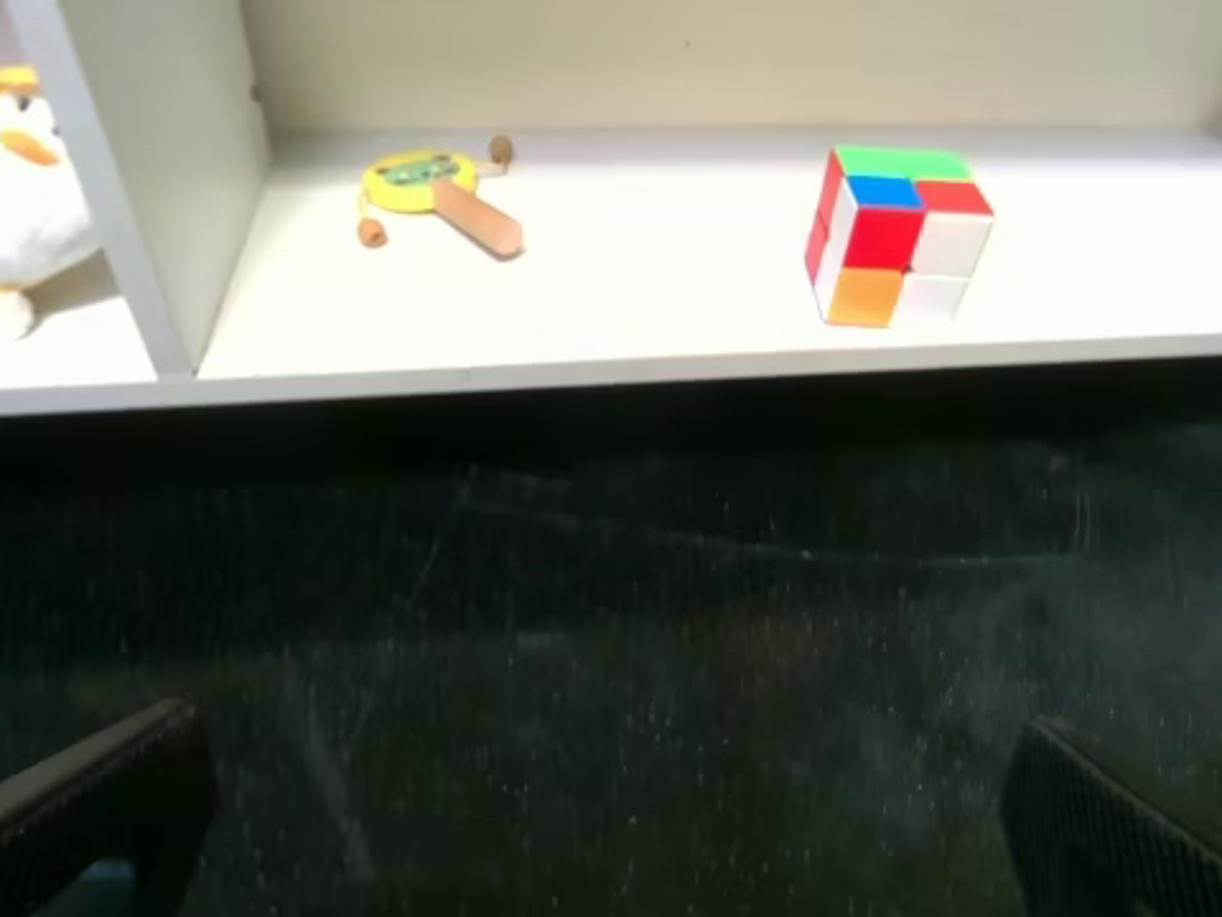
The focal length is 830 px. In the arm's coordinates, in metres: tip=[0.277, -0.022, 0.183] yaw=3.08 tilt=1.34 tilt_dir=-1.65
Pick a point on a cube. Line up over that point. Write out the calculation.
Cube: pixel (897, 230)
Where the gripper would land: below the image
Error right in the image ≈ 0.088 m
Error up in the image ≈ 0.217 m
Image right, in the arm's axes = (cos(yaw), sin(yaw)) = (cos(3.08), sin(3.08)) = (-0.998, 0.062)
Image up, in the arm's axes = (-sin(yaw), cos(yaw)) = (-0.062, -0.998)
Move = error right · image right + error up · image up = 0.088 · (-0.998, 0.062) + 0.217 · (-0.062, -0.998) = (-0.101, -0.211) m
Goal = tip + move = (0.277, -0.022) + (-0.101, -0.211) = (0.176, -0.233) m
Distance to move = √((-0.101)² + (-0.211)²) = 0.234 m
Lined up before moving (within 0.02 m)? 0.234 ≥ 0.02, so no
